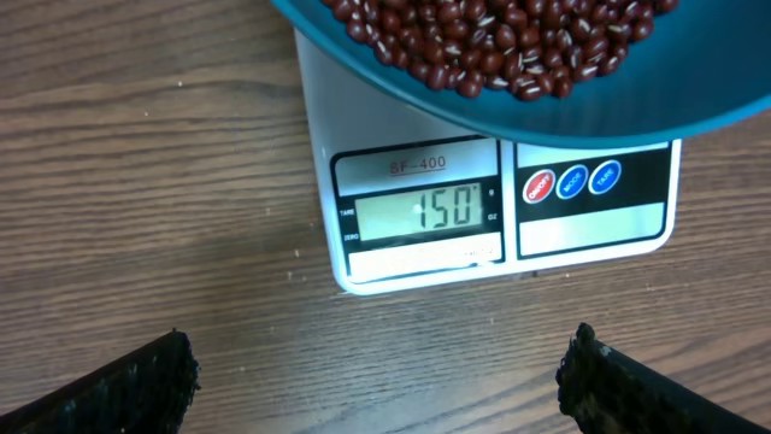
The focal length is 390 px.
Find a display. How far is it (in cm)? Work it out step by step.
Location: (442, 209)
Edges: (358, 219), (481, 203)
Size in pixels = √((481 - 358)² + (219 - 203)²) = 124 px
True size ≈ 5.1 cm
Distance = focal length × true size / size in pixels = 390 × 5.1 / 124 = 16.0 cm
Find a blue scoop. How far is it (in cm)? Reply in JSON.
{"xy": [689, 84], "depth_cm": 9.8}
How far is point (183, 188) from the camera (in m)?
0.17
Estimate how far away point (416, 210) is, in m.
0.16
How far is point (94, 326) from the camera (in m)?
0.18
